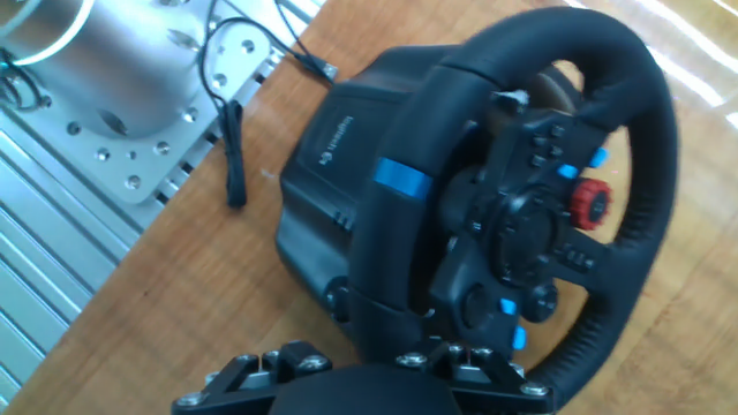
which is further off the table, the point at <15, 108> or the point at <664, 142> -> The point at <664, 142>
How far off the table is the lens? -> ~50.5 centimetres
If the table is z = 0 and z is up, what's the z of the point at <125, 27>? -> ~10.8 centimetres
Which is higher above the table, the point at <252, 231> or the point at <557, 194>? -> The point at <557, 194>
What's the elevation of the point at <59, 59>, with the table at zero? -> ~14.2 centimetres
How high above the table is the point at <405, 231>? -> ~25.5 centimetres
